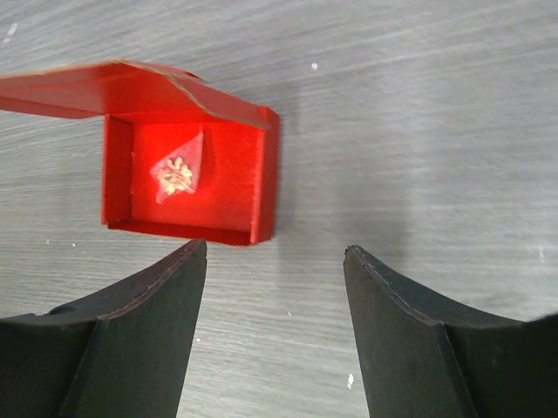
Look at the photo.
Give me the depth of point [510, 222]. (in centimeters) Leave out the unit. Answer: 17.3
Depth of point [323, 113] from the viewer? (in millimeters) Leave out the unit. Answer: 209
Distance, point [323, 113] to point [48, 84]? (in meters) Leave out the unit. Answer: 0.140
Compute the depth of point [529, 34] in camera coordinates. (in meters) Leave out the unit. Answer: 0.168
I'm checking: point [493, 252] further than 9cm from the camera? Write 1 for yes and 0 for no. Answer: 1
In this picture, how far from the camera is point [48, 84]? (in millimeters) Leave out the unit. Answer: 136
